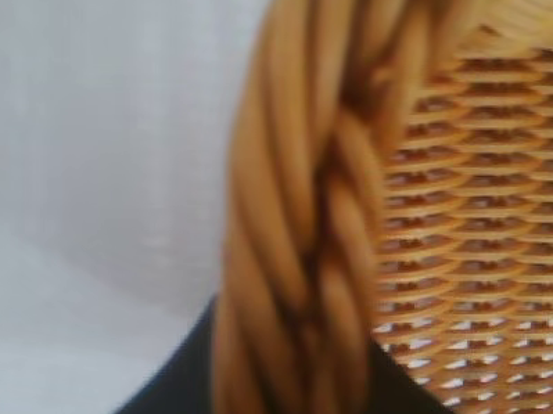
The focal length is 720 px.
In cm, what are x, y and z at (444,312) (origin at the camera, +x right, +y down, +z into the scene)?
(4.5, 2.8, 19.2)

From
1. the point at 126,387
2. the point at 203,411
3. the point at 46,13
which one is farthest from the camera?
the point at 126,387

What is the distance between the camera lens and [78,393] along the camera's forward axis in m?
0.21

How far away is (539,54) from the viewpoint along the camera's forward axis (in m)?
0.18

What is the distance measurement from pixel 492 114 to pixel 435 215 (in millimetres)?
29

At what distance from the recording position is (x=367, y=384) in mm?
87

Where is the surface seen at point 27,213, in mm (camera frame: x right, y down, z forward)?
(-65, 2, 189)

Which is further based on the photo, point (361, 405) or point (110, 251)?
point (110, 251)

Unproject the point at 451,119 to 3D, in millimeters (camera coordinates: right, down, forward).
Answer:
(43, -22, 176)

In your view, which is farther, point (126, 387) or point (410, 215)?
point (126, 387)

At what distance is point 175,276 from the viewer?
0.676 feet

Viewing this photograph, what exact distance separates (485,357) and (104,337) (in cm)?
10.7

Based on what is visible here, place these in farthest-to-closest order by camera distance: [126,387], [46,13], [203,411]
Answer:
[126,387], [46,13], [203,411]

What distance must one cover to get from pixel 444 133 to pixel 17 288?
11.9cm

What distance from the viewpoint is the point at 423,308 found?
190 millimetres

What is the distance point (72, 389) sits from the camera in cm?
20.7

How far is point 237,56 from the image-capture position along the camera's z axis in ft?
0.64

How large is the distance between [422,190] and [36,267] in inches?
4.10

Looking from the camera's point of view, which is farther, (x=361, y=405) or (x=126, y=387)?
(x=126, y=387)

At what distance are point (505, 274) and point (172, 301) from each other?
93 millimetres

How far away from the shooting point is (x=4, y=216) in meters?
0.19

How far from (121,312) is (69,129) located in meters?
0.05

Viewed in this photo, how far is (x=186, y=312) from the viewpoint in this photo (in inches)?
8.27
